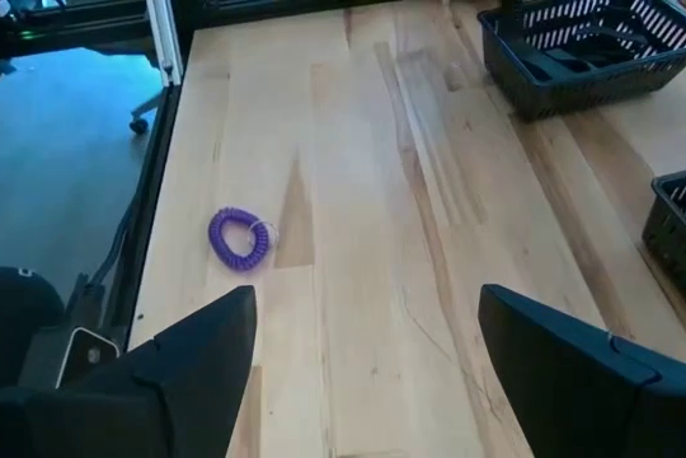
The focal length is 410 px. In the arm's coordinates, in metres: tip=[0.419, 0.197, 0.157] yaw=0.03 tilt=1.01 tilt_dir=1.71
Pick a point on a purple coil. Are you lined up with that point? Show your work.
Purple coil: pixel (231, 215)
Spot straight below the gripper: (403, 426)
Error right in the picture ≈ -0.120 m
Error up in the picture ≈ 0.153 m
Picture right, in the arm's axes = (cos(yaw), sin(yaw)) = (cos(0.03), sin(0.03)) = (1.000, 0.030)
Picture up, in the arm's axes = (-sin(yaw), cos(yaw)) = (-0.030, 1.000)
Move = error right · picture right + error up · picture up = -0.120 · (1.000, 0.030) + 0.153 · (-0.030, 1.000) = (-0.125, 0.149) m
Target = tip + move = (0.419, 0.197) + (-0.125, 0.149) = (0.294, 0.346) m
Length of the move = √((-0.125)² + 0.149²) = 0.194 m
Lined up (within 0.02 m)? 0.194 ≥ 0.02, so no
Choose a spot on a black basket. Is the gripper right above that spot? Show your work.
Black basket: pixel (550, 23)
Spot straight below the gripper: (403, 426)
Error right in the picture ≈ 0.171 m
Error up in the picture ≈ 0.341 m
Picture right, in the arm's axes = (cos(yaw), sin(yaw)) = (cos(0.03), sin(0.03)) = (1.000, 0.030)
Picture up, in the arm's axes = (-sin(yaw), cos(yaw)) = (-0.030, 1.000)
Move = error right · picture right + error up · picture up = 0.171 · (1.000, 0.030) + 0.341 · (-0.030, 1.000) = (0.161, 0.346) m
Target = tip + move = (0.419, 0.197) + (0.161, 0.346) = (0.580, 0.543) m
Length of the move = √(0.161² + 0.346²) = 0.382 m
Lined up (within 0.02 m)? 0.382 ≥ 0.02, so no
